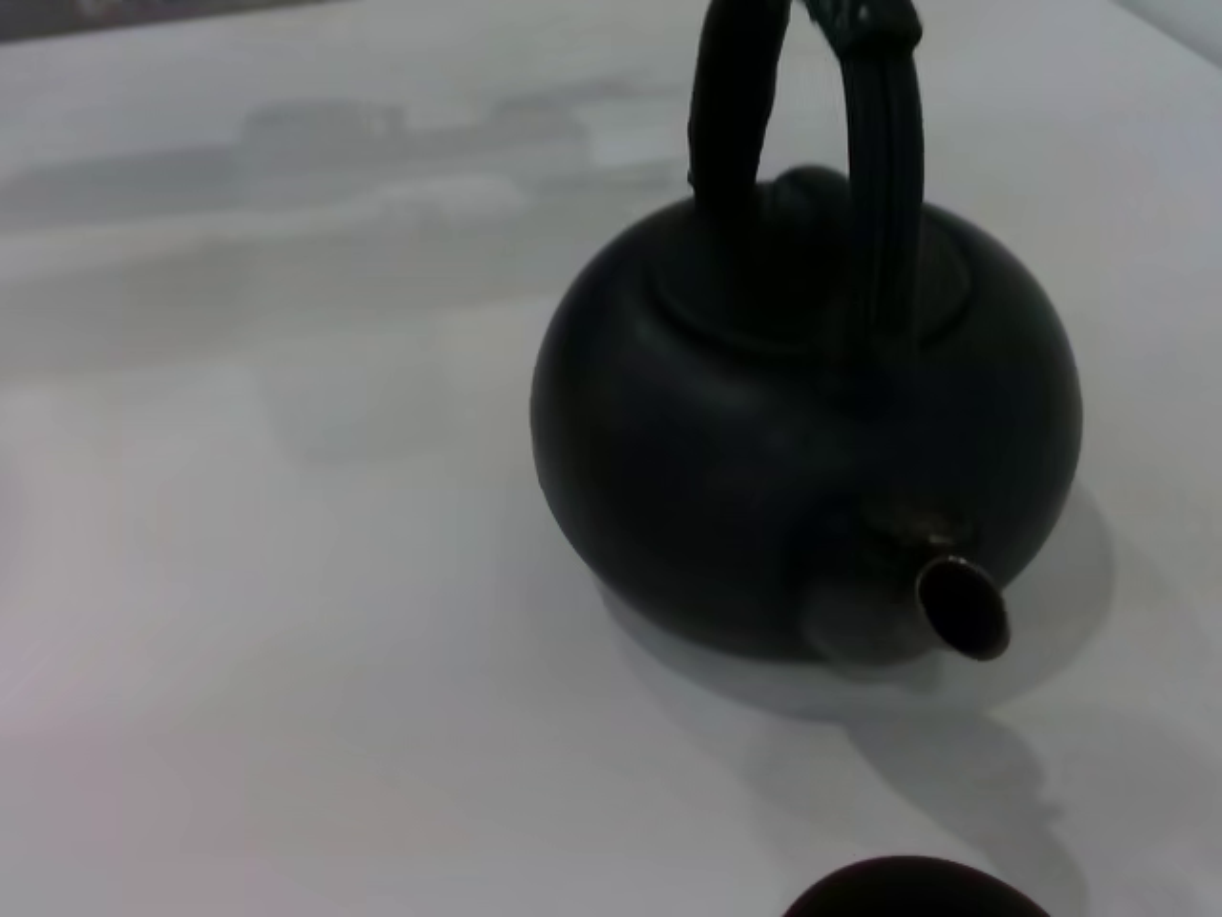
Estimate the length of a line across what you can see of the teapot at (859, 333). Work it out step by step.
Real size: about 12.3 cm
Edges: (547, 333), (1064, 333)
Size in pixels = 1064 - 547 = 517 px
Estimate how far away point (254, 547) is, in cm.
33.3
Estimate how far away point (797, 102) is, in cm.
52.6
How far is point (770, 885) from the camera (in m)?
0.251
